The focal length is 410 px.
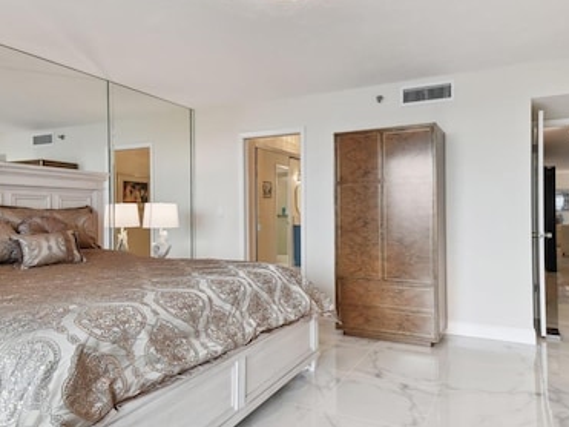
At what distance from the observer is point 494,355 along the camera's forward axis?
10.6 ft

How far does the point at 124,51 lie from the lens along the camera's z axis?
11.3ft

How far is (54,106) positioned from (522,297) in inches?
182

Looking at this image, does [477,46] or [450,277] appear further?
[450,277]

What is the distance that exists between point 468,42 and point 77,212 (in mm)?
3501

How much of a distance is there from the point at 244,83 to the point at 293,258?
13.8 feet

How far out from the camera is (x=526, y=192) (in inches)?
138

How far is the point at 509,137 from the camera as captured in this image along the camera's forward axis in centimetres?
357

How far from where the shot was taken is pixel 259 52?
3.38 m

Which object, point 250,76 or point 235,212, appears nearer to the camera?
point 250,76

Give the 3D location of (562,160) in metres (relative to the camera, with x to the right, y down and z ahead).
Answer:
(6.26, -1.18, 8.79)

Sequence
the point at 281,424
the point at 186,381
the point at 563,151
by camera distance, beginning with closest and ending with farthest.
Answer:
the point at 186,381 < the point at 281,424 < the point at 563,151

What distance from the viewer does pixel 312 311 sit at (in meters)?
2.73

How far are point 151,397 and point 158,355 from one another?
6.2 inches

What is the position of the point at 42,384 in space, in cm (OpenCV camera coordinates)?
(-69, 49, 121)

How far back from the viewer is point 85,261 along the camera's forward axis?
9.49 ft

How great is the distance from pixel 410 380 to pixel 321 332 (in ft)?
4.23

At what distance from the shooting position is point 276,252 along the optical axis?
7.26 metres

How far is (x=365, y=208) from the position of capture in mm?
3696

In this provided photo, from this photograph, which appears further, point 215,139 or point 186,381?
point 215,139

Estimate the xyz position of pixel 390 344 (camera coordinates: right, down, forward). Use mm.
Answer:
(951, 1164, 3555)

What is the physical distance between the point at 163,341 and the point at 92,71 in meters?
3.25

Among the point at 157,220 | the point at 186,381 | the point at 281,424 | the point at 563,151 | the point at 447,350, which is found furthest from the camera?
the point at 563,151
